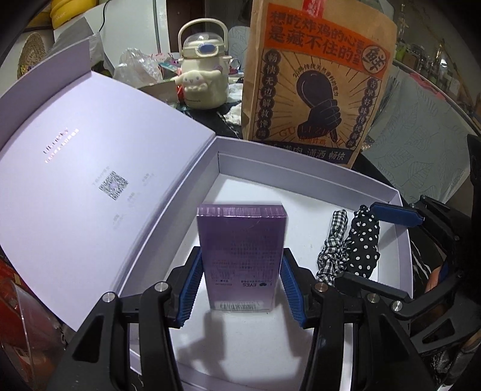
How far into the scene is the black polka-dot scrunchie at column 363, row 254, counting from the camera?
approx. 5.0 inches
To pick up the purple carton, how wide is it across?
approx. 1.9 inches
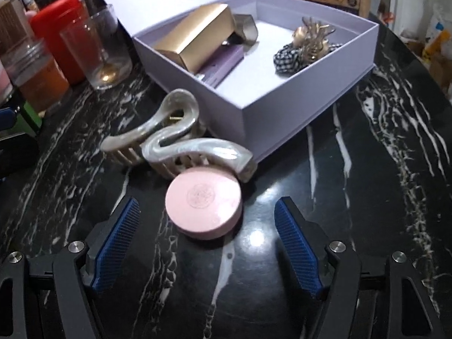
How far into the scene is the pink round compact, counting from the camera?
approx. 5.6 inches
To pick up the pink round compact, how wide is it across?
approx. 1.9 inches
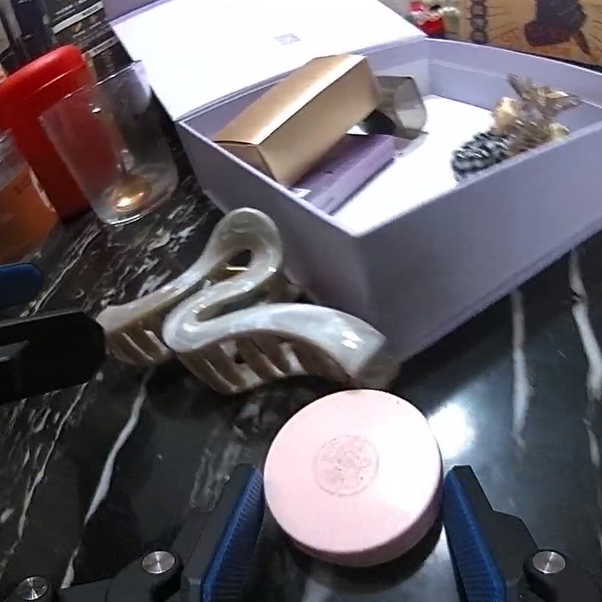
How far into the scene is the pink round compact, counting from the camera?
approx. 4.6 inches
